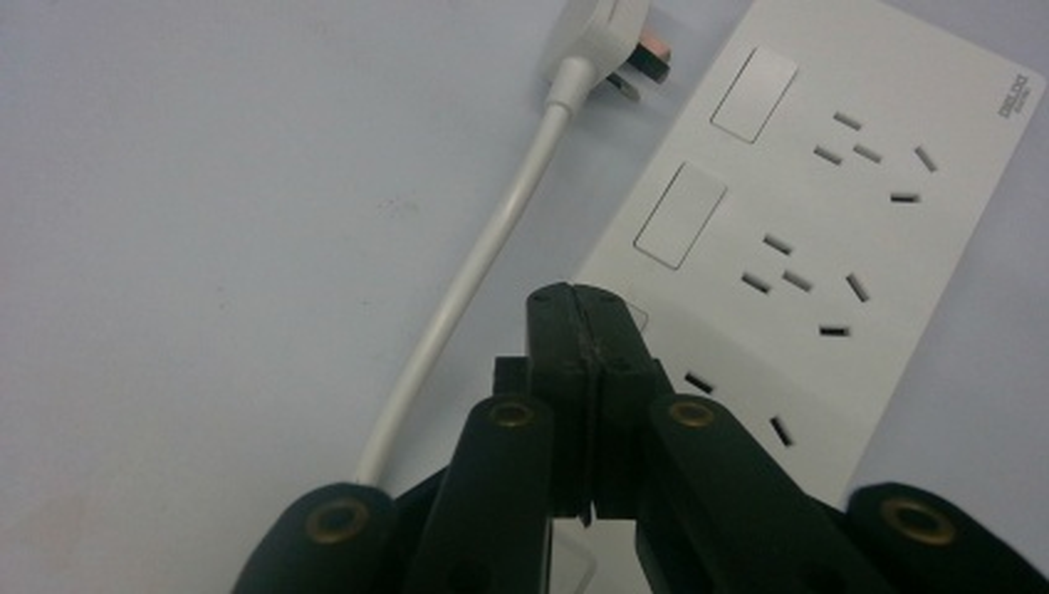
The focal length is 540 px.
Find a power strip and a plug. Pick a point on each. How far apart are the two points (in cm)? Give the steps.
Power strip: pixel (780, 246), depth ≈ 14.6 cm
Plug: pixel (602, 40), depth ≈ 15.3 cm
Difference in the image plane ≈ 7.6 cm
Depth difference = 15.3 - 14.6 = 0.7 cm
Straight-line distance = √(difference in the image plane² + depth difference²) = √(7.6² + 0.7²) = 7.6 cm
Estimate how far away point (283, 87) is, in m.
0.195
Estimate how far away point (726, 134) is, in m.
0.154
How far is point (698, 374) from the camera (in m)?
0.139
